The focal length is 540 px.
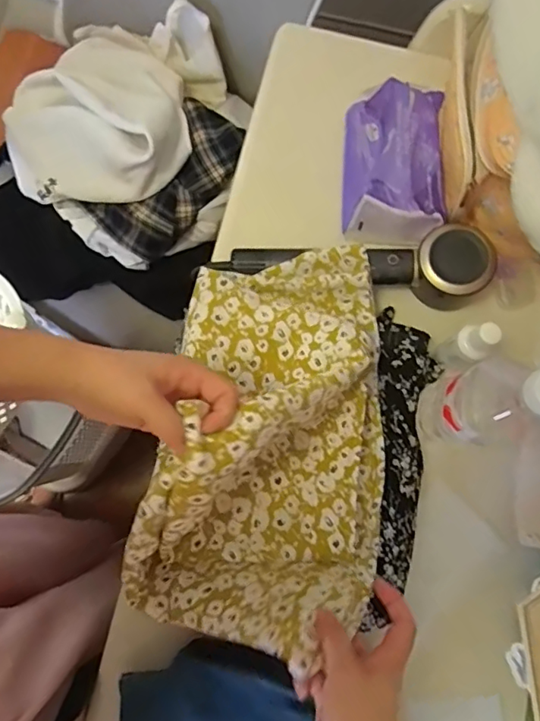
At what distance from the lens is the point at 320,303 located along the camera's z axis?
0.545m

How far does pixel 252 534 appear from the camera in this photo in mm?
477

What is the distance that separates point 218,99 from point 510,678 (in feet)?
2.729

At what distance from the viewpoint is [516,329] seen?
560 millimetres

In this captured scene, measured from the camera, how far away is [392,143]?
0.530 m

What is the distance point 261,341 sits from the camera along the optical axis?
49.2cm

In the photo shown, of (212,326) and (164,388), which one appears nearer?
(164,388)

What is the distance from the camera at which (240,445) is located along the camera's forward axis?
1.216 ft

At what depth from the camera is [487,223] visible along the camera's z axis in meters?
0.557

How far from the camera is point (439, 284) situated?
53.6 cm

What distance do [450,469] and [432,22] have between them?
1.607 ft

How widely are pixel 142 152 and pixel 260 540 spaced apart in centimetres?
52.6

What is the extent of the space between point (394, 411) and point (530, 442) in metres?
0.136

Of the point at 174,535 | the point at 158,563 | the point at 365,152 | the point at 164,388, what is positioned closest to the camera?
the point at 164,388

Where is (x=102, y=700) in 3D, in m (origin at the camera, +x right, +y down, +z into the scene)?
(-0.158, 0.319, 0.504)

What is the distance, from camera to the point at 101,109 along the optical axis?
75.6 centimetres

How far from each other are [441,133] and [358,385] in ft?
0.856

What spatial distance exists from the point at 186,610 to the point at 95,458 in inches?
31.55

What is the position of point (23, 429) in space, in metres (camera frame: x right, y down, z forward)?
(-0.538, 0.151, 1.169)

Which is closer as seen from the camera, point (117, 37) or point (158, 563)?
point (158, 563)

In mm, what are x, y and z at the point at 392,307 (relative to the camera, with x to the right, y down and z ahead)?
(132, -57, 577)

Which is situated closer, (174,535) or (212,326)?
(174,535)

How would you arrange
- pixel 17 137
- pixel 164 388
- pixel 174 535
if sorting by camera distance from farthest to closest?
pixel 17 137 > pixel 174 535 > pixel 164 388
